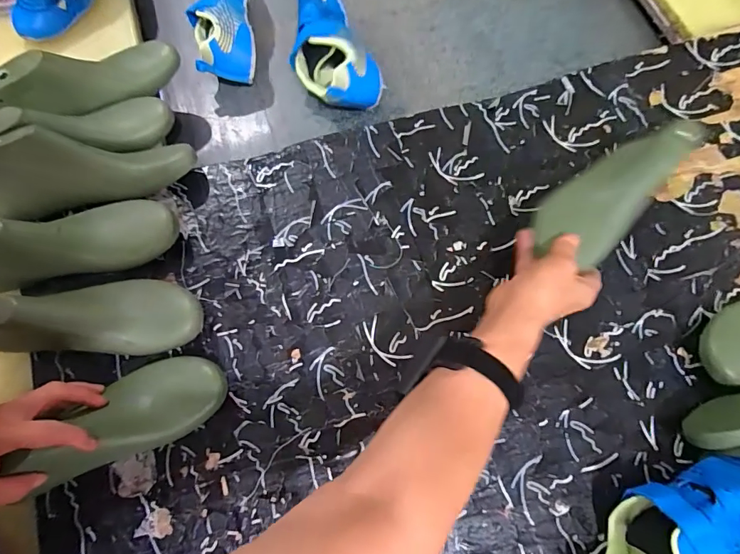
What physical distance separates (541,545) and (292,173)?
476 mm

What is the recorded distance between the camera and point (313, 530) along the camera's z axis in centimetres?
22.5

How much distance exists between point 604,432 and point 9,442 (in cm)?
53.4

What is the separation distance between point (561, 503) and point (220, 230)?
46.0 centimetres

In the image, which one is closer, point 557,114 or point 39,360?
point 39,360

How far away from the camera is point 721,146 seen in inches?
22.33

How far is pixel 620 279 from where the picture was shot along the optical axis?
50.8 centimetres

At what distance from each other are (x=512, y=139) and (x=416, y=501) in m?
0.467

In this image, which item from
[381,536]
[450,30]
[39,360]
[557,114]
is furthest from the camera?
[450,30]

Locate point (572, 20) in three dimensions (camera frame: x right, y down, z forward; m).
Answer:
(0.314, -0.401, 0.706)

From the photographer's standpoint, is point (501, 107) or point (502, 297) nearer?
point (502, 297)

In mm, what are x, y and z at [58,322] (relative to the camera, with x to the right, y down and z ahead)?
(-297, 43, 396)

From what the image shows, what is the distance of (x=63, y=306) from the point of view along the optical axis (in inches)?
15.85

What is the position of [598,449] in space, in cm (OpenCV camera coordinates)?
(22.7, 17.2, 44.2)

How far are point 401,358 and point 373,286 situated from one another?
8.7 cm

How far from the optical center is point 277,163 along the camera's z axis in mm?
544

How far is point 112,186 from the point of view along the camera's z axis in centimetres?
49.4

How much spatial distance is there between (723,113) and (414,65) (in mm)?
407

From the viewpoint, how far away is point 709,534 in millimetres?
348

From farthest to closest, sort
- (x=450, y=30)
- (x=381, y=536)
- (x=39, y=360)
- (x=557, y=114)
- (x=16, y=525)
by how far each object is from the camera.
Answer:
(x=450, y=30), (x=557, y=114), (x=39, y=360), (x=16, y=525), (x=381, y=536)

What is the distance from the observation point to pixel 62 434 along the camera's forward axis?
34.1cm

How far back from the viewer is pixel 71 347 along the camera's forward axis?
417 mm

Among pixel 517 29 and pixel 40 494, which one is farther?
pixel 517 29
